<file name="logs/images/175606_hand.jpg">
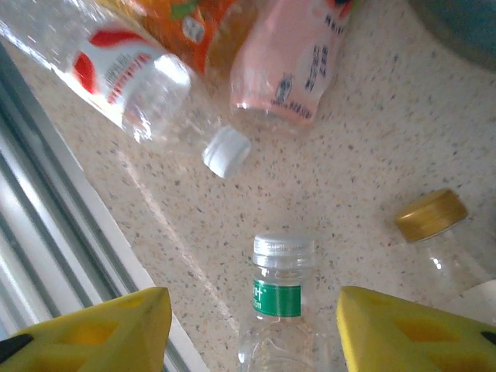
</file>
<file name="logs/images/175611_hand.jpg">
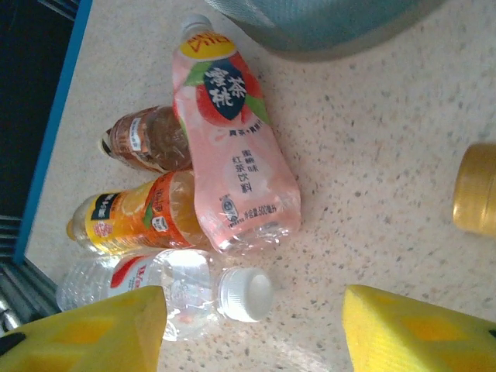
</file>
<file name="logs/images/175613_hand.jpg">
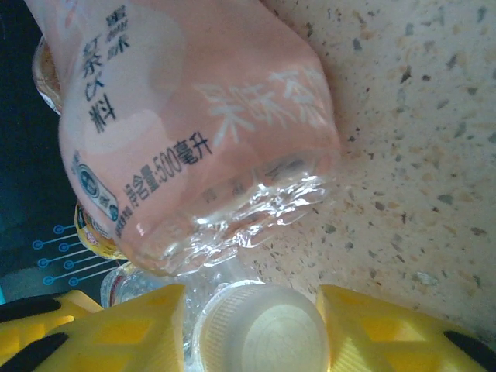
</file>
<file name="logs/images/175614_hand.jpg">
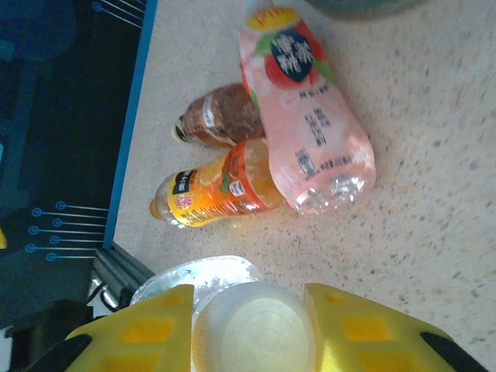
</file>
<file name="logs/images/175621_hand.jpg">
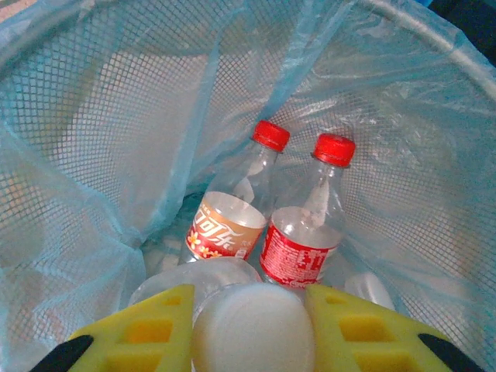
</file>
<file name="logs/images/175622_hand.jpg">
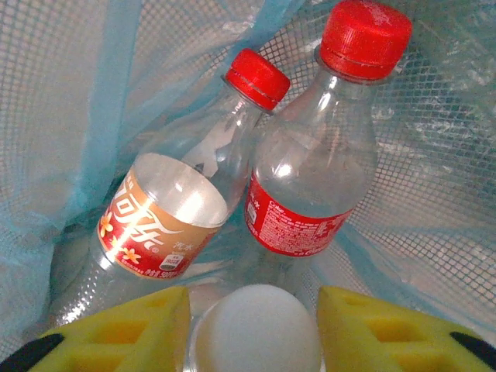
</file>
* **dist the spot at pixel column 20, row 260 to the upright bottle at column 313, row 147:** 185 mm
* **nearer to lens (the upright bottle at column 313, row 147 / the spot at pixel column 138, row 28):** the spot at pixel column 138, row 28
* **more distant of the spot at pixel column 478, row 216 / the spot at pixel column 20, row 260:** the spot at pixel column 20, row 260
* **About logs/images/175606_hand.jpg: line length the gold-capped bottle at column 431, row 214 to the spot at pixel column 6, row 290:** 337 mm
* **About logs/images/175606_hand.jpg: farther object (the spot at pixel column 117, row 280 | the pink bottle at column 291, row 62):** the spot at pixel column 117, row 280
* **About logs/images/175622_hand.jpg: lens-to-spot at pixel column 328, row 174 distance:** 145 mm
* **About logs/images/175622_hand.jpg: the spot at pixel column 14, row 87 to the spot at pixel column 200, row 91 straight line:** 79 mm
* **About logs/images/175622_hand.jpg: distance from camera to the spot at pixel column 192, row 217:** 155 mm
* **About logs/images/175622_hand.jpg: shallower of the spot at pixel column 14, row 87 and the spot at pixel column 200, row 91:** the spot at pixel column 14, row 87
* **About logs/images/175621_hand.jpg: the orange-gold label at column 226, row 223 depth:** 250 mm
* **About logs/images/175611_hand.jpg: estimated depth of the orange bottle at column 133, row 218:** 235 mm
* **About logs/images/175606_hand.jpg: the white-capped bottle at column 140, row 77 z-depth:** 185 mm
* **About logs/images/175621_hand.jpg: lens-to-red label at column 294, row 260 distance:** 251 mm
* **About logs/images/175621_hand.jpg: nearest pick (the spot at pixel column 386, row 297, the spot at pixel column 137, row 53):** the spot at pixel column 137, row 53
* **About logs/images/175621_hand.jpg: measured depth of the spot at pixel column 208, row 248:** 257 mm
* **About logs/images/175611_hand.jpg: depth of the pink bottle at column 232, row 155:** 188 mm
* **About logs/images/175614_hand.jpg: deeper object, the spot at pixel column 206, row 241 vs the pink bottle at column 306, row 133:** the spot at pixel column 206, row 241
